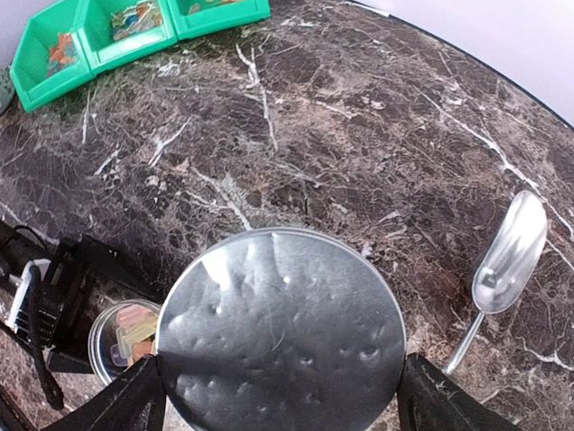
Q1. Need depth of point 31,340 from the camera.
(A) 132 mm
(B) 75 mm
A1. A

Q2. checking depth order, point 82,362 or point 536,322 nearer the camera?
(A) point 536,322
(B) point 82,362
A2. B

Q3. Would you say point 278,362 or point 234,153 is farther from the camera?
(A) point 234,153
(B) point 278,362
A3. A

